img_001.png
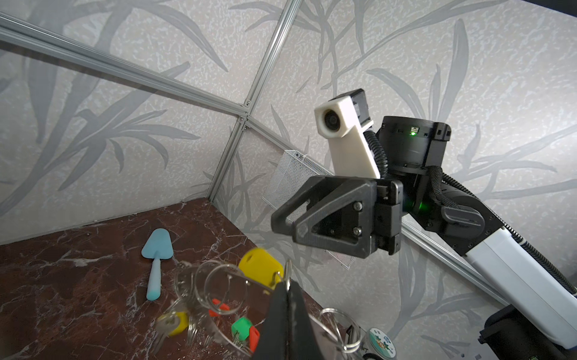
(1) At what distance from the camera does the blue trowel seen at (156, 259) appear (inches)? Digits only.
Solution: 20.5
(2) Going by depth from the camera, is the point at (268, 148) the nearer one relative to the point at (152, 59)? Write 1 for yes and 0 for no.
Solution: 0
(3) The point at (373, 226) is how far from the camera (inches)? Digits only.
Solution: 7.6
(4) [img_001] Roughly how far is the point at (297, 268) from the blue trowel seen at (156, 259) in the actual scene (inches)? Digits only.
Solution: 18.7
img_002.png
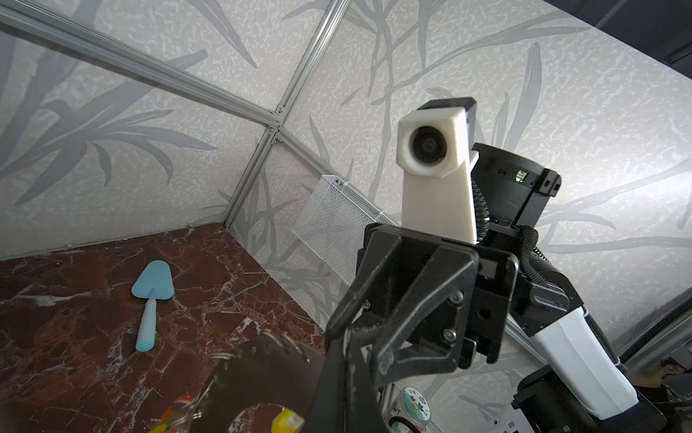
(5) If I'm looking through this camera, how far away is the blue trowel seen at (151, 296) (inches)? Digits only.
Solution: 19.8
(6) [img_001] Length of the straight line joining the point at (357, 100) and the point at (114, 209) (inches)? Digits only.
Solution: 27.6
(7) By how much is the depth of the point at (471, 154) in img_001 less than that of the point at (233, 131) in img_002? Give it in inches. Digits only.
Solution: 5.2
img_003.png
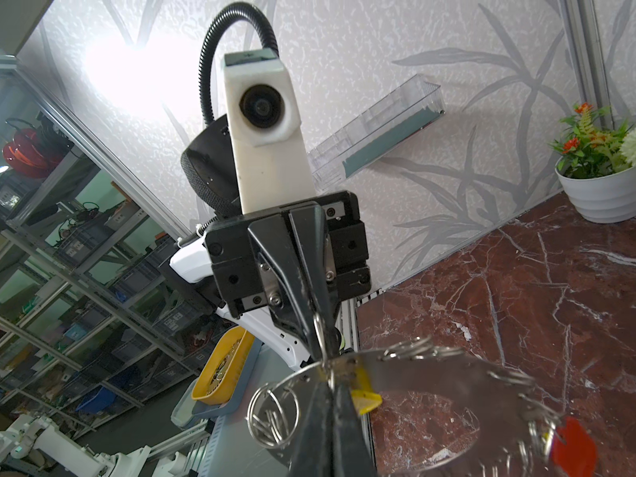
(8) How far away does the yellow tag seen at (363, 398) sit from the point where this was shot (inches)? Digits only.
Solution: 4.4
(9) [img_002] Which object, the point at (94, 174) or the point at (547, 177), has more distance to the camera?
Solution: point at (94, 174)
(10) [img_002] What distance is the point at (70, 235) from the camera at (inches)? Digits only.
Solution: 19.7
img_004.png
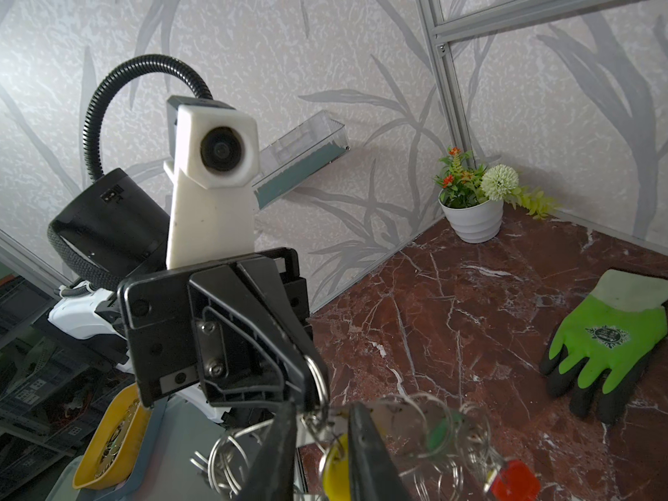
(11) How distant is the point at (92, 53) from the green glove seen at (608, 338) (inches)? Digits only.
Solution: 38.0
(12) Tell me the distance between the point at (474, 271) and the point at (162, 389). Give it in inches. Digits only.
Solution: 25.3
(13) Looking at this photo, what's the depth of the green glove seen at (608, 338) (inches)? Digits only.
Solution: 17.1
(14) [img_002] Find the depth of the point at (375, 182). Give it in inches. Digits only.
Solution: 27.6
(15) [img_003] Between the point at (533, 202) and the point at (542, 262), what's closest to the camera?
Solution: point at (542, 262)
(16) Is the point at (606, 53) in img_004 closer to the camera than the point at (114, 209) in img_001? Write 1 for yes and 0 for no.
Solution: 1
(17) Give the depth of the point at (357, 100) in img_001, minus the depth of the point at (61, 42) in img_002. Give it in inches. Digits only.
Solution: -5.4
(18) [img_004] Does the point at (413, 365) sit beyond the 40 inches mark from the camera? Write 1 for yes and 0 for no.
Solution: 0
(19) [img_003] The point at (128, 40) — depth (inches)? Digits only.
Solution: 23.6
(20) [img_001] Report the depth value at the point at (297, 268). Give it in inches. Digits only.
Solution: 30.8
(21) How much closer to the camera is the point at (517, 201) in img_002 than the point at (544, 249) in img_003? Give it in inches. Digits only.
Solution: 13.6
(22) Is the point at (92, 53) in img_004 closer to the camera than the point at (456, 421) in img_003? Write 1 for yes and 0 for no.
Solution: 0
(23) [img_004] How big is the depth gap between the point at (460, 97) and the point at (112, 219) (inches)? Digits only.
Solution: 22.0
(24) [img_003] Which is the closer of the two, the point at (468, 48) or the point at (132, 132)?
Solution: point at (468, 48)
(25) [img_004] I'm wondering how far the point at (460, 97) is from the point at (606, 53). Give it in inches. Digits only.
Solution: 12.6
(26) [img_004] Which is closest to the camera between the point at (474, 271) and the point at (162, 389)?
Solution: point at (162, 389)
